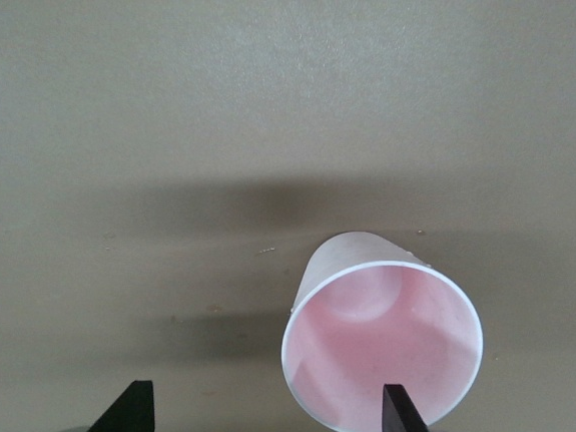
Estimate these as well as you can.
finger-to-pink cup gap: 3.5 in.
